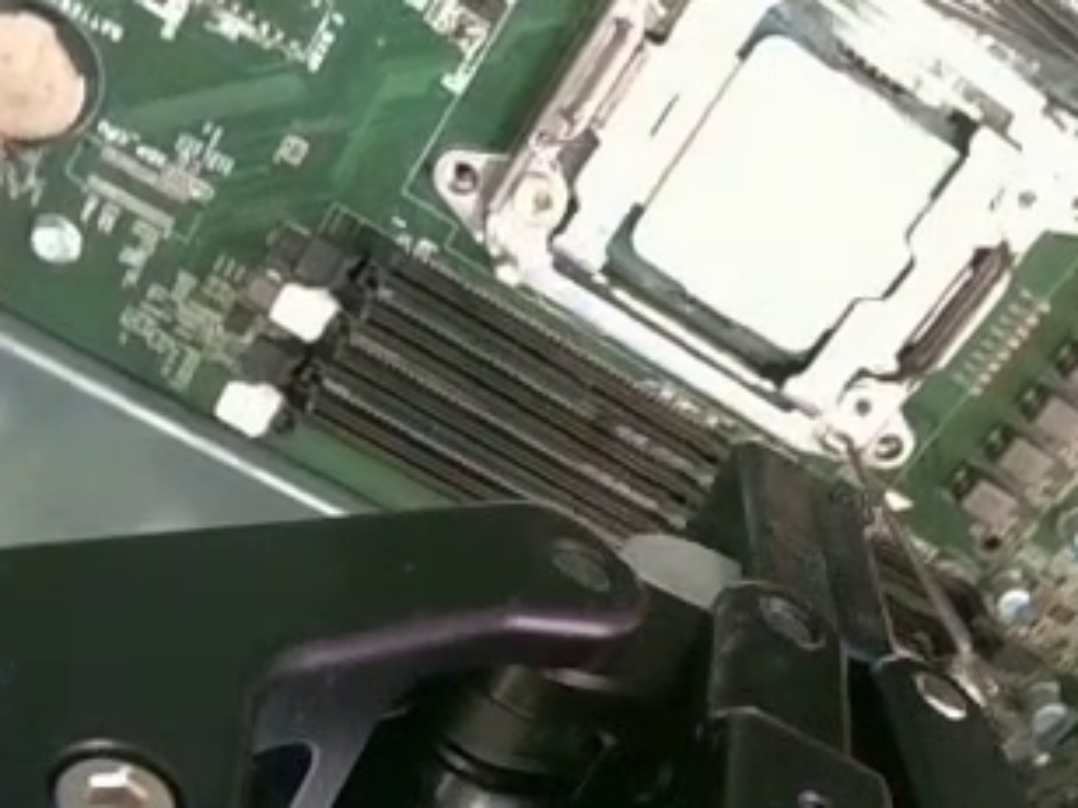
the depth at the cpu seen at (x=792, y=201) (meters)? approx. 0.235 meters
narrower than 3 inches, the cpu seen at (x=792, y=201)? yes
